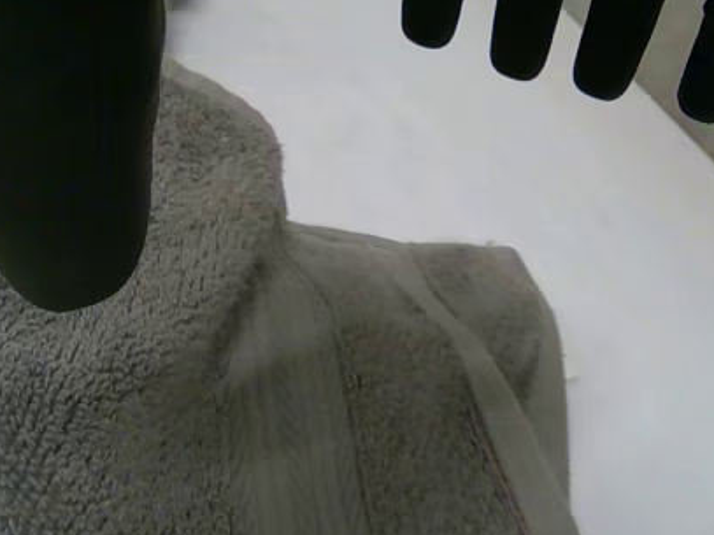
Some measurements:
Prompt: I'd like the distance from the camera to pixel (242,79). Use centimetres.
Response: approximately 36.8 cm

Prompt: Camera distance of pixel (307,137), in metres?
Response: approximately 0.360 m

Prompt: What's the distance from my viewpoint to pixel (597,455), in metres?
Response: approximately 0.295 m

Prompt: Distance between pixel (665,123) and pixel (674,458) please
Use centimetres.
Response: approximately 40.9 cm

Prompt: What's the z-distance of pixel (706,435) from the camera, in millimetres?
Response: approximately 336 mm

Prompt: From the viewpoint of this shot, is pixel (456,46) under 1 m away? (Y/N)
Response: Y

